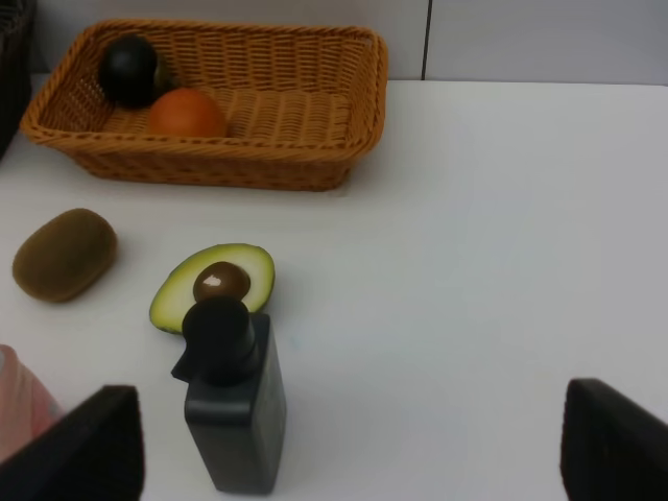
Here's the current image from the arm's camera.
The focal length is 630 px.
If you read the image row by row starting at the bottom edge, which of the green bottle located at <235, 402> or the avocado located at <213, 285> comes up first?
A) the green bottle B) the avocado
=> A) the green bottle
Would shifting the gripper to the left, as the camera sees it, shrink its sideways misalignment with the green bottle located at <235, 402>?
A) yes B) no
=> A) yes
